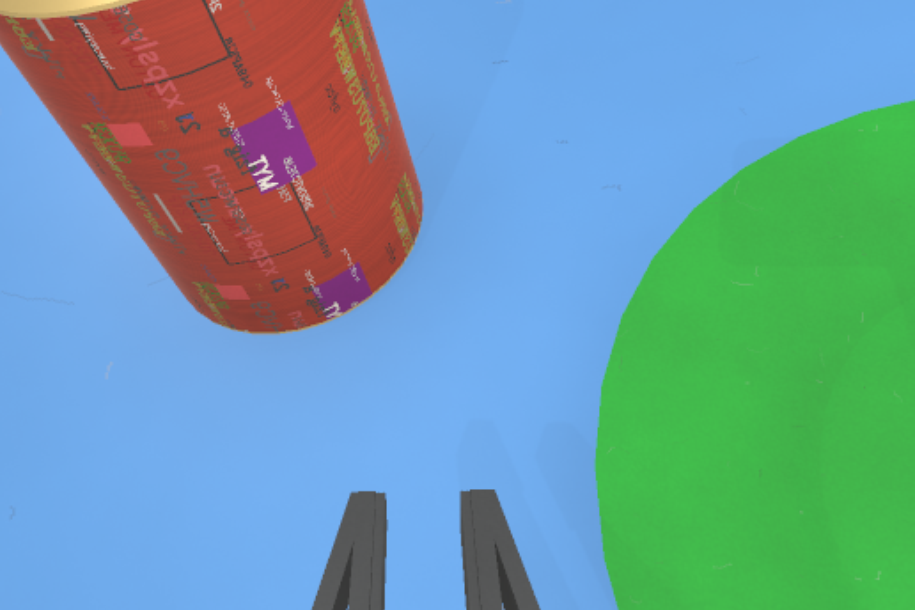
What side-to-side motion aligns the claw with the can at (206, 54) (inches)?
1.5 inches to the left.
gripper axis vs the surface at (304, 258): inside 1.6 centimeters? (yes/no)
No.
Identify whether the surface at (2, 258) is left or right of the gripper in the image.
Left.
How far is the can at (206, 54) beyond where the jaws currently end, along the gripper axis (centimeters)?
~4.1 centimeters.
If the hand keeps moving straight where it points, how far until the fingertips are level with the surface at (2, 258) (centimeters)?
~12.4 centimeters.
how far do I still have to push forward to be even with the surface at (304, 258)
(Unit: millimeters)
~65 millimeters.
